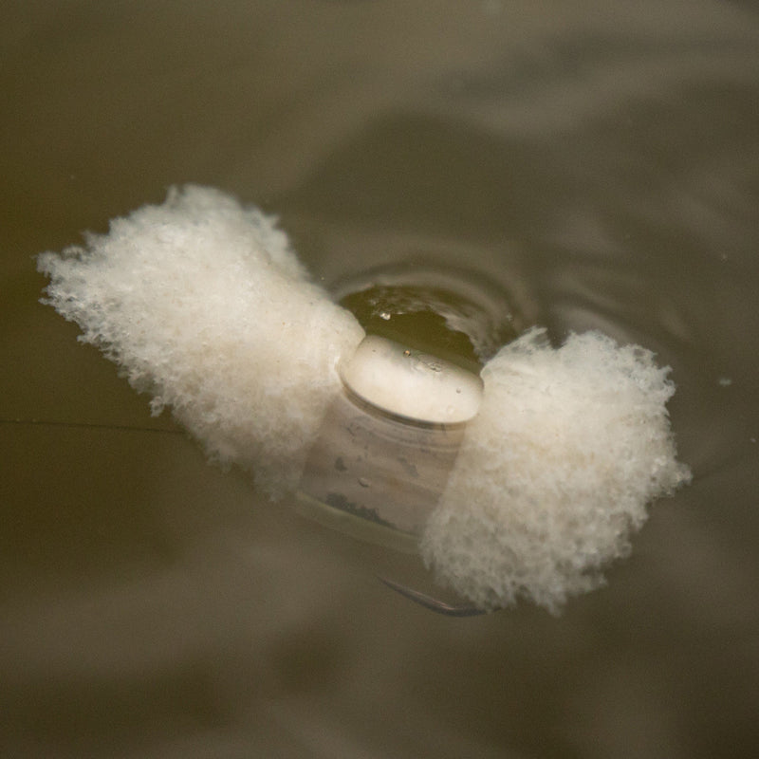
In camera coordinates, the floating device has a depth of 2.5 inches.
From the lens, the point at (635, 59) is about 2.7 inches away.
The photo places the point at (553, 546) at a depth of 2.4 inches.
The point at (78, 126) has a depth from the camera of 2.7 inches.
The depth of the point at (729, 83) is 2.7 inches.
